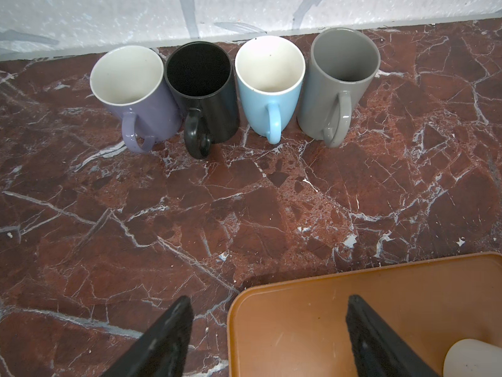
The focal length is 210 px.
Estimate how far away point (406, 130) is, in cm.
34.9
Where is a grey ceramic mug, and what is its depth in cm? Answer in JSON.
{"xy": [343, 67], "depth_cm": 28.0}
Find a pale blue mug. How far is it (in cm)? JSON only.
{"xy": [269, 59], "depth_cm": 27.7}
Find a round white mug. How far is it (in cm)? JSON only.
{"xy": [474, 359], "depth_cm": 22.3}
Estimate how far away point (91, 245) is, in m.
0.276
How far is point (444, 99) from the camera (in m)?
0.372
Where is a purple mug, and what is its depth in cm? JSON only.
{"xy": [129, 87], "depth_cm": 29.5}
